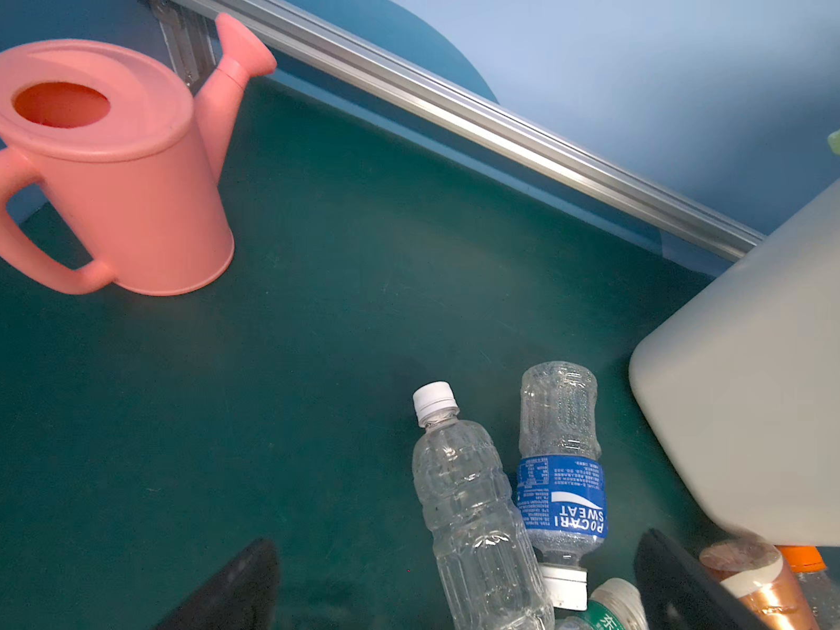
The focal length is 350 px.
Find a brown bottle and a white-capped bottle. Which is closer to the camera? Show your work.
Brown bottle: pixel (746, 564), depth ≈ 26.0 cm
White-capped bottle: pixel (497, 597), depth ≈ 19.8 cm
Comparison: 19.8 < 26.0
Closer to the camera: white-capped bottle
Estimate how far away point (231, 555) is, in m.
0.217
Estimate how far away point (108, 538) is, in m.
0.204
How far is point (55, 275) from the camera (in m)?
0.221
